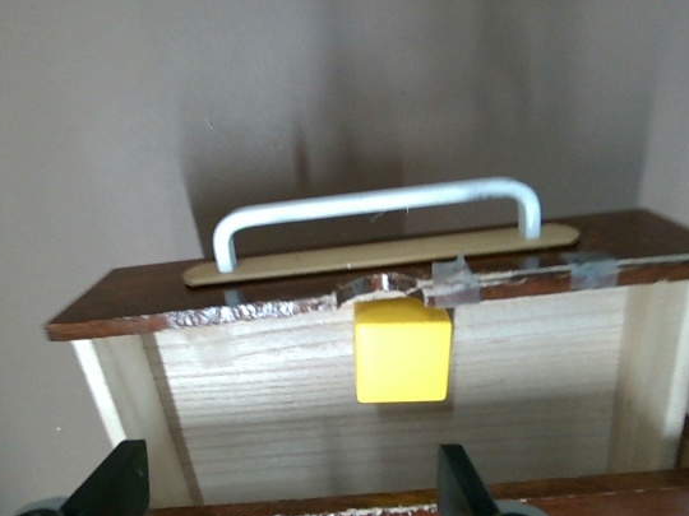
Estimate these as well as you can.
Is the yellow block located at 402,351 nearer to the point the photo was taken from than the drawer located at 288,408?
yes

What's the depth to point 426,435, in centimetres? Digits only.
33.6

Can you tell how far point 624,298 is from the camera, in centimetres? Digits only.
29.8

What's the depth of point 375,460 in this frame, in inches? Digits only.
13.5

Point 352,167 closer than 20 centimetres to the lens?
no

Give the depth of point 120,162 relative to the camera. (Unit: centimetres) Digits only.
38.3

